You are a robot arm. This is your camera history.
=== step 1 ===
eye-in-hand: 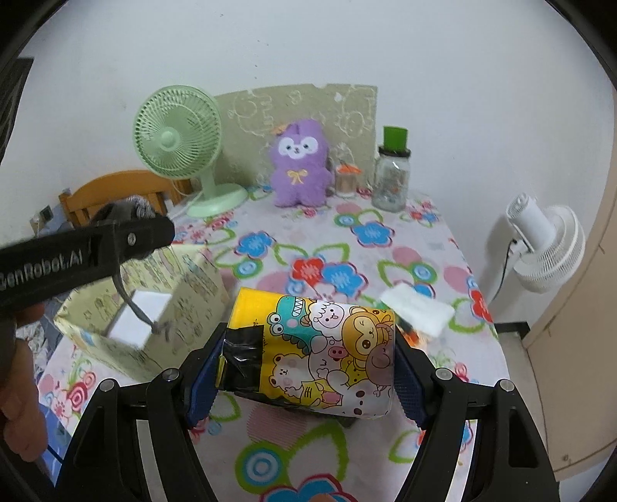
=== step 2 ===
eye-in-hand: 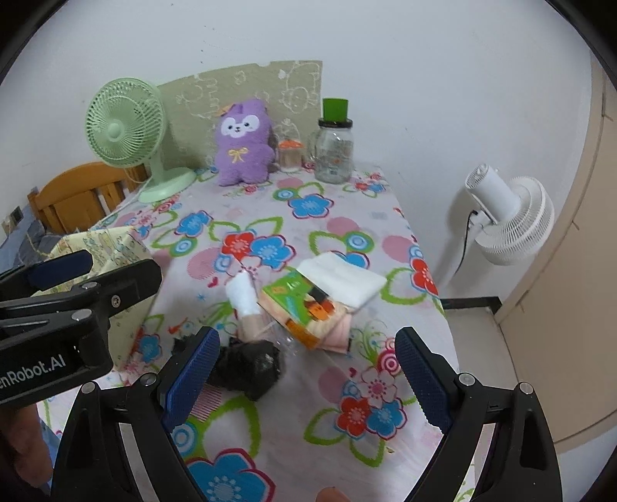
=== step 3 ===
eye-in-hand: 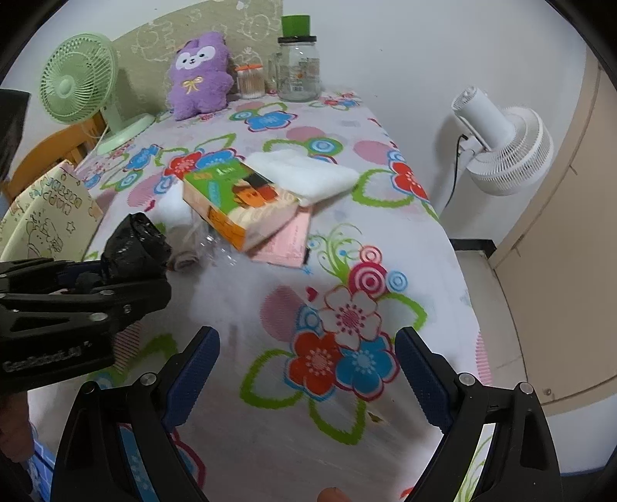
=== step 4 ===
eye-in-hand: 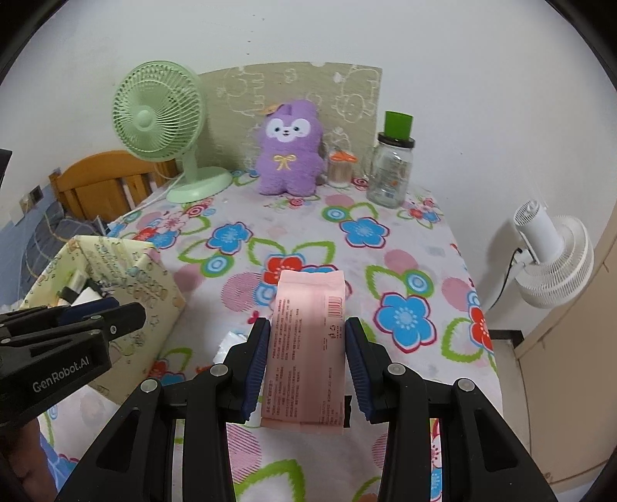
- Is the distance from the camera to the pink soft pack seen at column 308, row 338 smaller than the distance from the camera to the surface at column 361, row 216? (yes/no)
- yes
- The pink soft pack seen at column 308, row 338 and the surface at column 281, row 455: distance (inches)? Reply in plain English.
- Around 5.2 inches, point to point.
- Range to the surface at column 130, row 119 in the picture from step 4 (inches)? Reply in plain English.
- Roughly 11.2 inches from the viewpoint.
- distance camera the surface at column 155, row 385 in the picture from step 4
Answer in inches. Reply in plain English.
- 2.5 inches or so.
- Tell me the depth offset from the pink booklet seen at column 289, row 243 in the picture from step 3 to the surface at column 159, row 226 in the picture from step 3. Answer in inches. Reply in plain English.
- About 1.1 inches further away.
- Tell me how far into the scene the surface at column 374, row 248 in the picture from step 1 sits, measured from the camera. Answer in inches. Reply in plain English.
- Its depth is about 15.8 inches.
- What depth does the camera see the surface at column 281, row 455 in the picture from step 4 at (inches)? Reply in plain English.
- It's about 6.0 inches away.
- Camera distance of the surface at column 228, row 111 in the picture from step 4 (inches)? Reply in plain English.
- The surface at column 228, row 111 in the picture from step 4 sits about 19.0 inches away.
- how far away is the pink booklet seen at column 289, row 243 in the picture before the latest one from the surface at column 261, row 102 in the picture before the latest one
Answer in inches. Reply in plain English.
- Best guess: 15.0 inches.
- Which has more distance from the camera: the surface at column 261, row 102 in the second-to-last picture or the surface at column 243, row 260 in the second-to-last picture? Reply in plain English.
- I think the surface at column 261, row 102 in the second-to-last picture.
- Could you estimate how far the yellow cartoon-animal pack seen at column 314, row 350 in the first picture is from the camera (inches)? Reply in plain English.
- 3.6 inches, roughly.
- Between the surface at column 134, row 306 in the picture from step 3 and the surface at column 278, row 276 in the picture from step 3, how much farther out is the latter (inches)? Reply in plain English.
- Around 2.7 inches, I think.
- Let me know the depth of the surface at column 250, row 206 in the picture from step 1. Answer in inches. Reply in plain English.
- That's 21.7 inches.
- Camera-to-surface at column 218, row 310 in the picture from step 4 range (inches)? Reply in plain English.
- About 10.5 inches from the camera.
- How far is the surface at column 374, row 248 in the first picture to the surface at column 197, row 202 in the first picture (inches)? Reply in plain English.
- My estimate is 17.5 inches.
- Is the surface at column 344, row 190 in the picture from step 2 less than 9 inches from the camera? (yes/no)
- no
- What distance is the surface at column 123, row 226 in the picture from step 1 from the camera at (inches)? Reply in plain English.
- It's roughly 3.4 inches from the lens.
